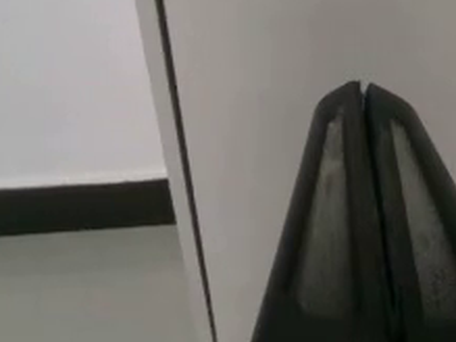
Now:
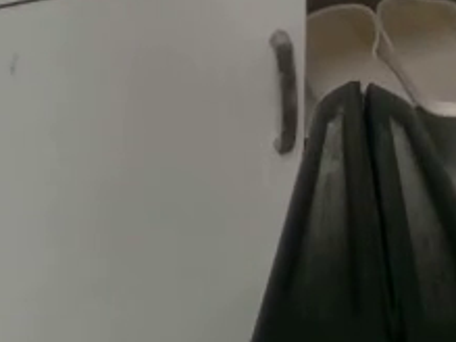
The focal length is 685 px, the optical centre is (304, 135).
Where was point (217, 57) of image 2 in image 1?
out of view
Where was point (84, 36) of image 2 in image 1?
out of view
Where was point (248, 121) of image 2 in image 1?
out of view
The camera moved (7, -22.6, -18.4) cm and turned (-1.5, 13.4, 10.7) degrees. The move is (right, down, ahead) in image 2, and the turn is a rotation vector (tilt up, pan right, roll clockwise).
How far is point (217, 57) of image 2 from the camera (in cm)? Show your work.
Same point in image 1: out of view, so can't triangulate
Estimated depth ≈ 34.7 cm
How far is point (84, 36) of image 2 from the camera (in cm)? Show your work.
Same point in image 1: out of view, so can't triangulate
Estimated depth ≈ 30.9 cm
